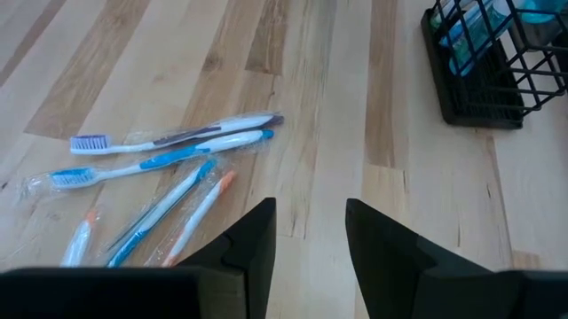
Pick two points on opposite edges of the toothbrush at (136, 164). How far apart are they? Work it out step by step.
Real size ~ 18.5 cm
Edges: (51, 183), (273, 136)
Size in the image = sqrt((273 - 51)**2 + (183 - 136)**2) = 227 px
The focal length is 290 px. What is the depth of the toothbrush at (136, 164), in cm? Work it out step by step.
Depth = focal length * real size / size in the image = 290 * 18.5 / 227 = 23.6 cm
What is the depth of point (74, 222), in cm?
22.8
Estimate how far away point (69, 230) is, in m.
0.23
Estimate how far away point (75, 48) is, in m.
0.30
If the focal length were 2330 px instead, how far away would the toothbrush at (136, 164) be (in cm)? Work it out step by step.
Depth = focal length * real size / size in the image = 2330 * 18.5 / 227 = 189.9 cm
